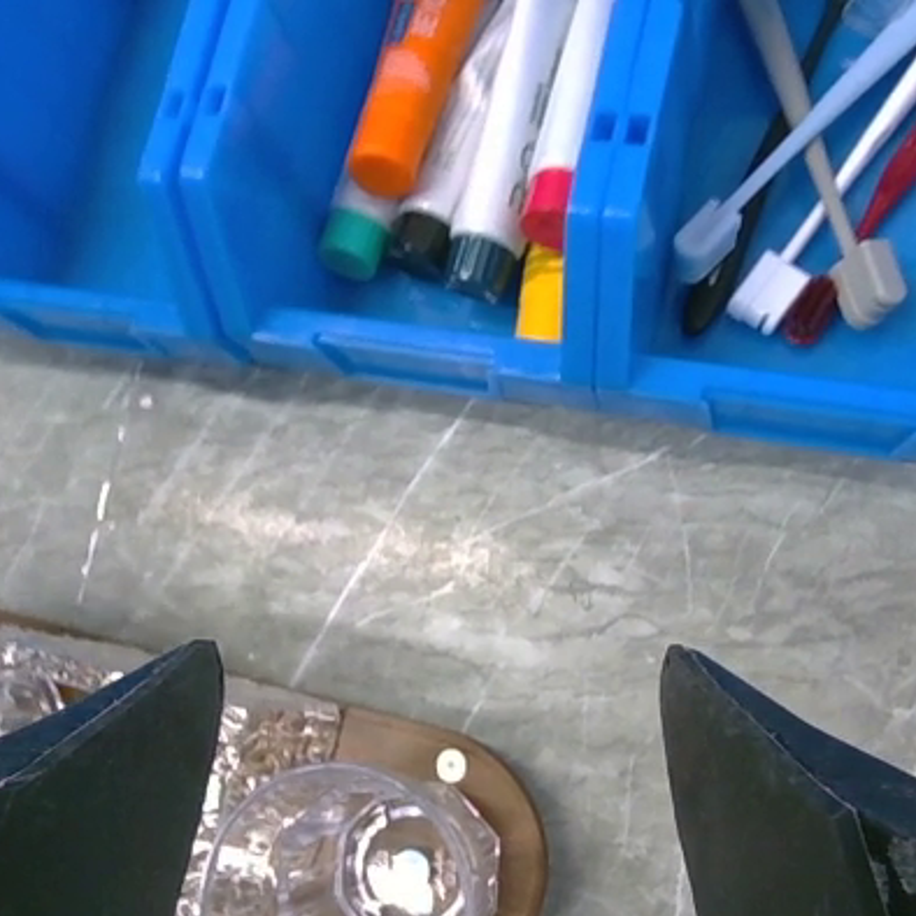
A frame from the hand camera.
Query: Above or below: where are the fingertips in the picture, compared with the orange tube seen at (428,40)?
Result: Below.
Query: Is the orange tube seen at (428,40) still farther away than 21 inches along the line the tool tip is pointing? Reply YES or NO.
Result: NO.
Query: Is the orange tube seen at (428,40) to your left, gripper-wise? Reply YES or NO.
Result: YES.
